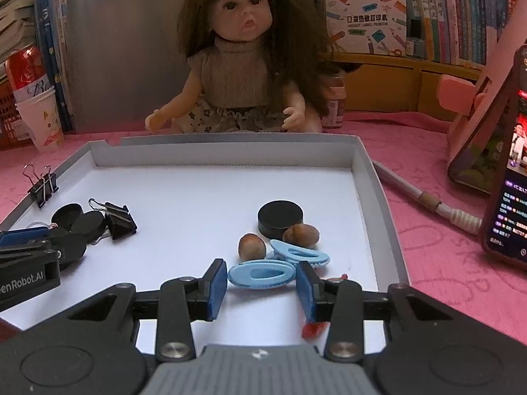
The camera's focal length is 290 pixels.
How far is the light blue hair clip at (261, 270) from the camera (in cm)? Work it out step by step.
Real size ≈ 1.7 cm
Endpoints: (261, 259), (261, 289)
Apparent size = 289 - 259 = 30 px
Depth = focal length × real size / apparent size = 290 × 1.7 / 30 = 16.4 cm
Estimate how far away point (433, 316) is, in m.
0.07
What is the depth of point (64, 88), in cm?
39.1
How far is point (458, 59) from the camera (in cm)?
34.5
